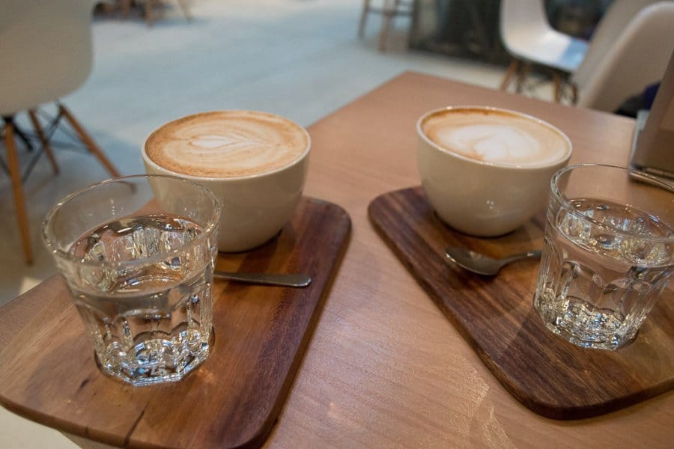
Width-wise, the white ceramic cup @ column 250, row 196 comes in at 8.9 cm.
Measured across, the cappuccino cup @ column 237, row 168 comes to 9.4 cm.
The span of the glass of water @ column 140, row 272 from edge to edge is 7.5 cm.
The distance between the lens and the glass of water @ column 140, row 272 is 34.4 cm.
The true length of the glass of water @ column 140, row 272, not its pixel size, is 10.5 cm.
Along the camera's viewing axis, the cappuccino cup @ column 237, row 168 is 39.2 cm out.
